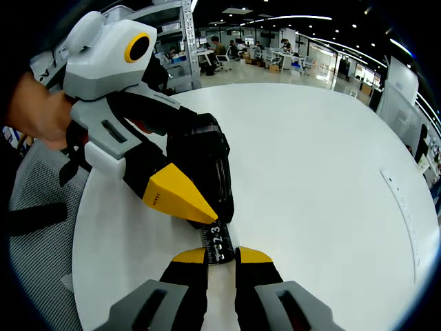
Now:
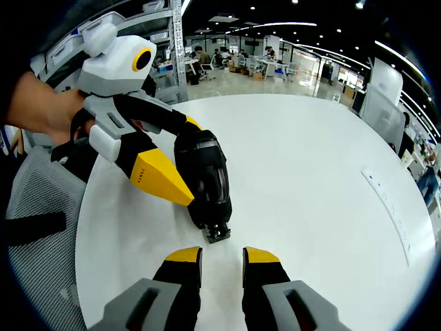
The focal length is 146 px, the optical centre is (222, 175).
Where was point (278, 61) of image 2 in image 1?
[294, 54]
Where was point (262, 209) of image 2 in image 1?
[270, 210]
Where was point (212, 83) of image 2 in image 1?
[228, 74]
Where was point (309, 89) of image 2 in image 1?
[326, 84]
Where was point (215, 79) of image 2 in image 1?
[231, 70]
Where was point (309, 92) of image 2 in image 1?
[326, 86]
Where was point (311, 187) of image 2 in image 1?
[327, 187]
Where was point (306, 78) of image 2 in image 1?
[324, 73]
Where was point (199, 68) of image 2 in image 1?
[214, 59]
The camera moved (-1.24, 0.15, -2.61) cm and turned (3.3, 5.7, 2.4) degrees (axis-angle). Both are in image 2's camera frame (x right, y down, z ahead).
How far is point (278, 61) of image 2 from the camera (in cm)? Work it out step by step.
Match in image 1: (294, 54)
Lens distortion: too large to triangulate
Depth by eye ≈ 352.8 cm
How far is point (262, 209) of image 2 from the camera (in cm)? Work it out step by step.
Match in image 1: (270, 210)
Lens distortion: small
With the camera's turn undone = (270, 210) rotated by (-3.3, -5.7, -2.4) degrees = (257, 216)
Shift in y = 216 - 209 = 7 px, too small to triangulate
Depth by eye ≈ 17.9 cm
